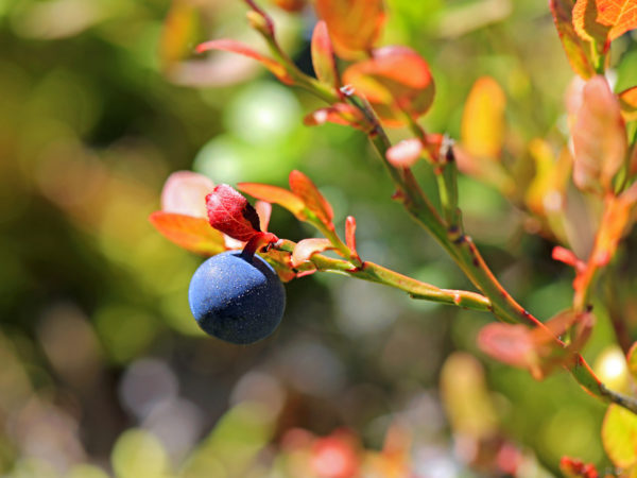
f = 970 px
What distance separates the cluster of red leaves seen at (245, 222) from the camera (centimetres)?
roughly 8.0 cm
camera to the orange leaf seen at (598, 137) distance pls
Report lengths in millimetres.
roughly 79 mm
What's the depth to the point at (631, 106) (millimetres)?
roughly 83 mm
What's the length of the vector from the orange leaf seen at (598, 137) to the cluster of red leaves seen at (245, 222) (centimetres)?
roughly 3.0 cm
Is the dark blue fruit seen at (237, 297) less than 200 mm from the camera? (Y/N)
Y
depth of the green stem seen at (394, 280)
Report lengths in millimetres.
roughly 80 mm
